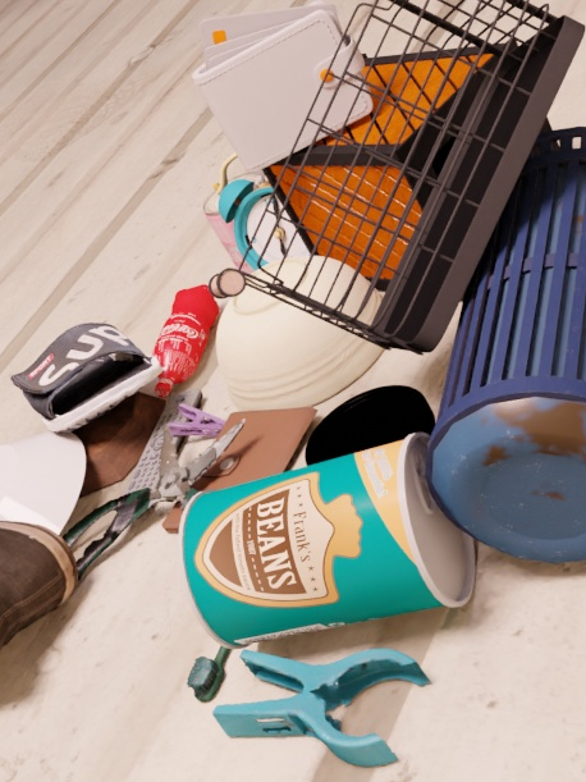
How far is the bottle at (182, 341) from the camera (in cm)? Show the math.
Opposite edges: (205, 284), (160, 396)
True size ≈ 10.7 cm
Size in the image = √((205 - 160)² + (396 - 284)²) = 121 px
Focal length ≈ 1170 px
Depth = focal length × true size / size in the image = 1170 × 10.7 / 121 = 103.5 cm
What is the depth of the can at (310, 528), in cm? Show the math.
Opposite edges: (199, 615), (472, 539)
True size ≈ 16.6 cm
Size in the image = √((472 - 199)² + (615 - 539)²) = 283 px
Depth = focal length × true size / size in the image = 1170 × 16.6 / 283 = 68.6 cm
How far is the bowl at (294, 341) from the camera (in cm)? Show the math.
Opposite edges: (214, 349), (382, 349)
True size ≈ 13.4 cm
Size in the image = 382 - 214 = 168 px
Depth = focal length × true size / size in the image = 1170 × 13.4 / 168 = 93.3 cm
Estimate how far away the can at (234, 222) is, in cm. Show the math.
Opposite edges: (229, 162), (258, 268)
True size ≈ 10.5 cm
Size in the image = √((258 - 229)² + (268 - 162)²) = 110 px
Depth = focal length × true size / size in the image = 1170 × 10.5 / 110 = 111.7 cm
